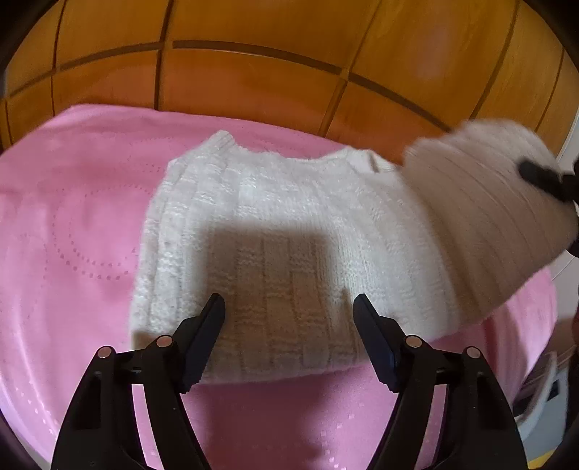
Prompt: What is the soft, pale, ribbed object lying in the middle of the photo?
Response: It appears to be a knitted garment or a similar piece of knitted fabric.

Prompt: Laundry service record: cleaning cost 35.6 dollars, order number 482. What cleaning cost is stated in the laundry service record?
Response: 35.6 dollars.

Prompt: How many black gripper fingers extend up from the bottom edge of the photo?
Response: Two.

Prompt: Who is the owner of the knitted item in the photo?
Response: The photo cannot show that.

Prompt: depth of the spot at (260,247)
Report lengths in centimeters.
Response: 14.9 cm

